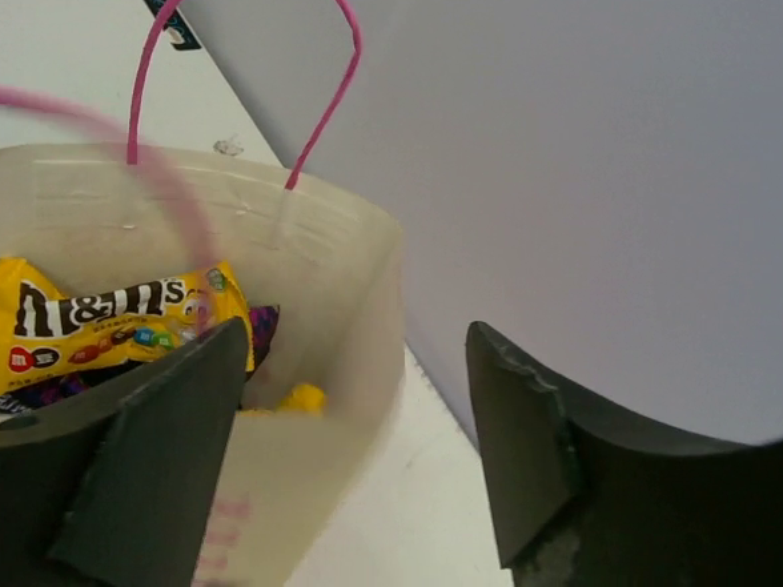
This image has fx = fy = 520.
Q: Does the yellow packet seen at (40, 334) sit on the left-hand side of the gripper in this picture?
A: Yes.
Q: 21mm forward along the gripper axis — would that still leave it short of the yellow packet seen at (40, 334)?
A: Yes.
